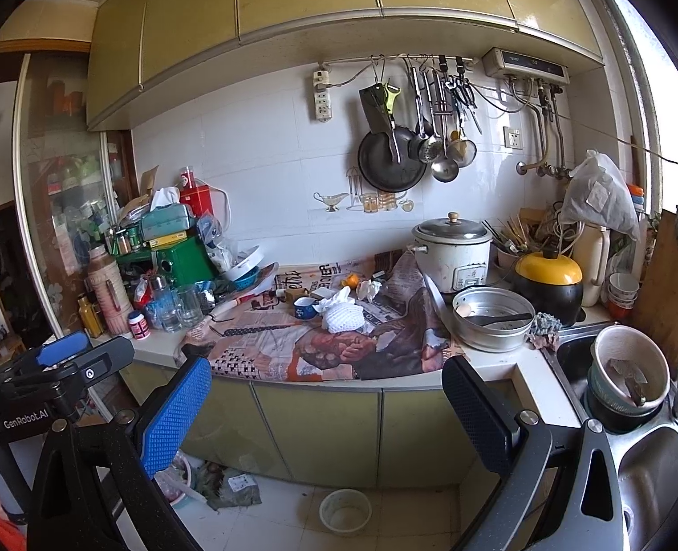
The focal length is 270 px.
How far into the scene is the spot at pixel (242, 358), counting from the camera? Roughly 24.7 inches.
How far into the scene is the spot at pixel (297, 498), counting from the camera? Roughly 33.4 inches.
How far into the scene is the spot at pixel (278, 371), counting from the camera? Roughly 23.0 inches.
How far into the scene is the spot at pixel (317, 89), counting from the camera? Roughly 31.3 inches.
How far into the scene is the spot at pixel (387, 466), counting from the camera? Roughly 29.0 inches.
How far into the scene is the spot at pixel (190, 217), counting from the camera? Roughly 35.7 inches.
